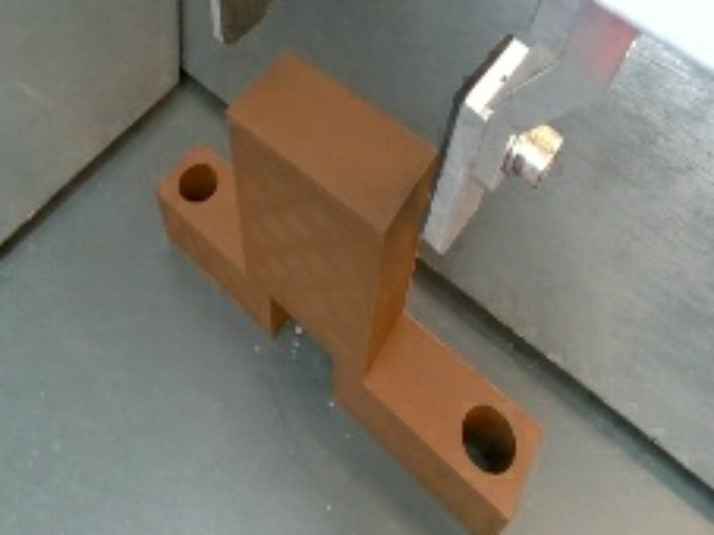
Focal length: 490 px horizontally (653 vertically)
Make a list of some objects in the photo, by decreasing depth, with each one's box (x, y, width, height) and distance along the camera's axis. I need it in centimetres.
- brown plastic block: [157, 148, 129, 186], 22.8 cm
- brown plastic block: [230, 57, 207, 314], 14.1 cm

